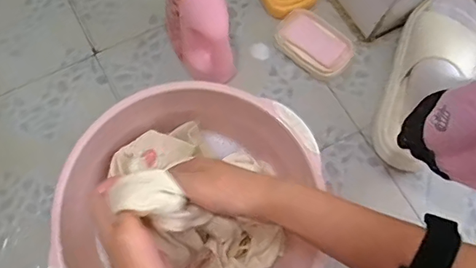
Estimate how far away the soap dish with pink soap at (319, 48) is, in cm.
73.7
